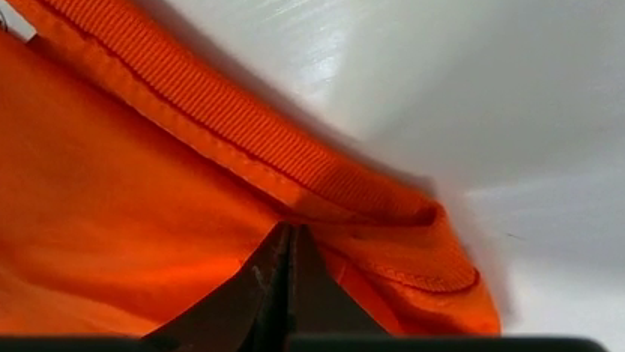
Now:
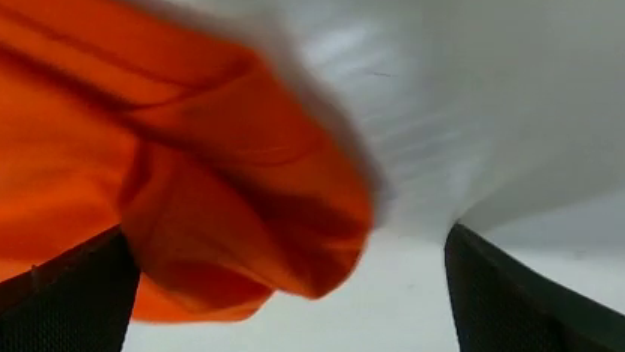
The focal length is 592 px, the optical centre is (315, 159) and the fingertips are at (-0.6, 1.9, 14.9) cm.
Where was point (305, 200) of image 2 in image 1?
[438, 317]
